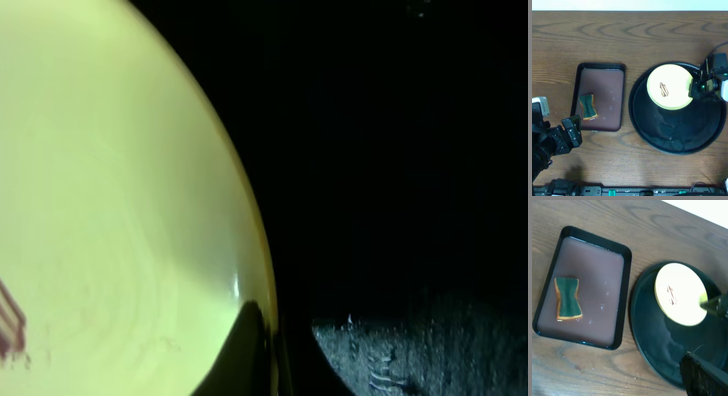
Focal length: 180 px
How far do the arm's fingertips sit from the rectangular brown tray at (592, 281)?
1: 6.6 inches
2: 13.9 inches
2
